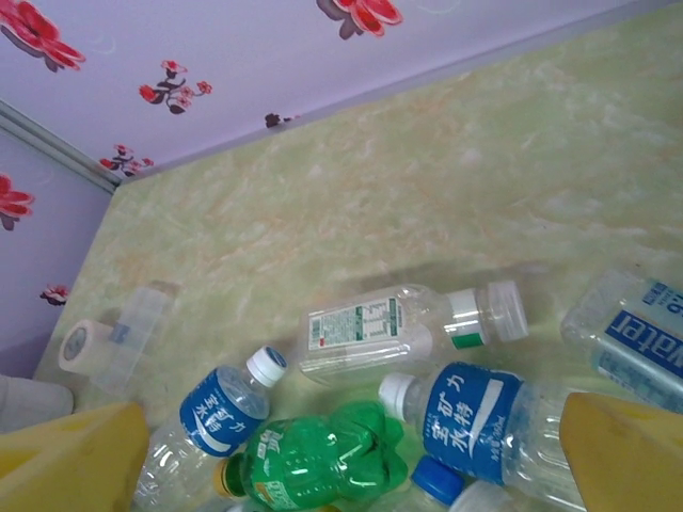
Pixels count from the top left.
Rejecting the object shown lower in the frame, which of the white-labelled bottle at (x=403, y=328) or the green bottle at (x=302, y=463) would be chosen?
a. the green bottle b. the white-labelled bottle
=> b
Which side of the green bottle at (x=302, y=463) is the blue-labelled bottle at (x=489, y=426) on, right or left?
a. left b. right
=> b
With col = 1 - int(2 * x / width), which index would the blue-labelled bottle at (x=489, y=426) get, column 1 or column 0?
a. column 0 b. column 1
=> a
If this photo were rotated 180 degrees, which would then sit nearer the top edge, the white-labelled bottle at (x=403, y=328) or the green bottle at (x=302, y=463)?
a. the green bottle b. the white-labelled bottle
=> a
